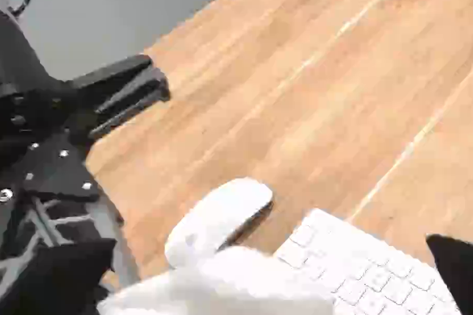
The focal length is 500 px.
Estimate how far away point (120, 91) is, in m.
0.22
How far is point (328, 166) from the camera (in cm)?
48.9
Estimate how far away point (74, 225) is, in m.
0.18
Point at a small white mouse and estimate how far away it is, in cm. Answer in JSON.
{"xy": [232, 206], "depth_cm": 46.5}
